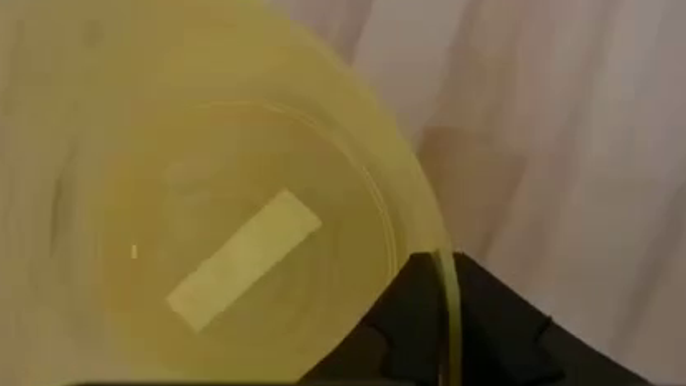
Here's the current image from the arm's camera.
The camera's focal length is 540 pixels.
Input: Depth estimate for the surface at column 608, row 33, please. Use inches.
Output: 4.6 in.
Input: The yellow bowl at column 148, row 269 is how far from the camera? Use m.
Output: 0.143 m.
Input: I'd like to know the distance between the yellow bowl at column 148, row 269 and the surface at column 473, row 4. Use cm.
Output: 10.4 cm.
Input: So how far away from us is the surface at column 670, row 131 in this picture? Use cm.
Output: 11.7 cm.
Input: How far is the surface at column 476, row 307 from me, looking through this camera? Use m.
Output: 0.078 m.
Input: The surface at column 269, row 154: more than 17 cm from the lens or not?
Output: No.
